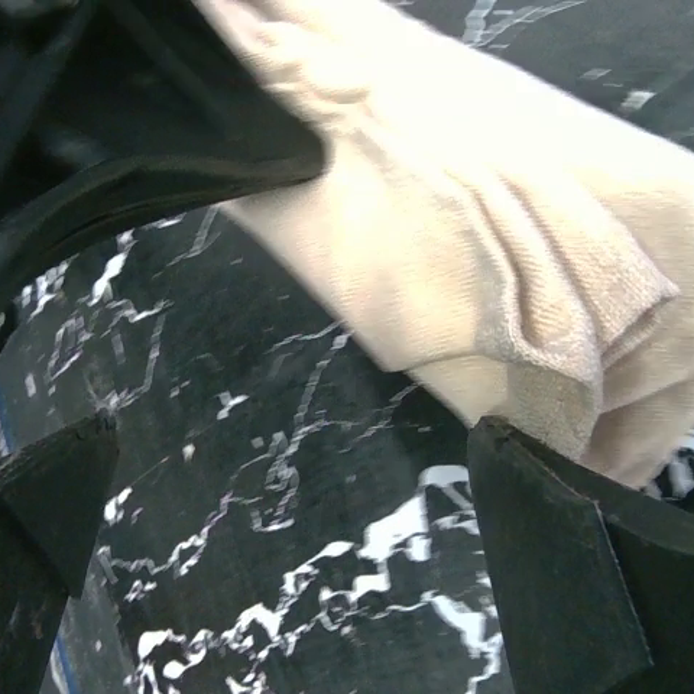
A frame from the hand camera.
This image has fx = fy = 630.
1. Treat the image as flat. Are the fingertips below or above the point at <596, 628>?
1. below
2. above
2.
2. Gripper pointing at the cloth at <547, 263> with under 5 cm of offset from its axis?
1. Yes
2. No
2.
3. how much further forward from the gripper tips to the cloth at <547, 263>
13 mm.
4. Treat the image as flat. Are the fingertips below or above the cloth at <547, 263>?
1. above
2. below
2.
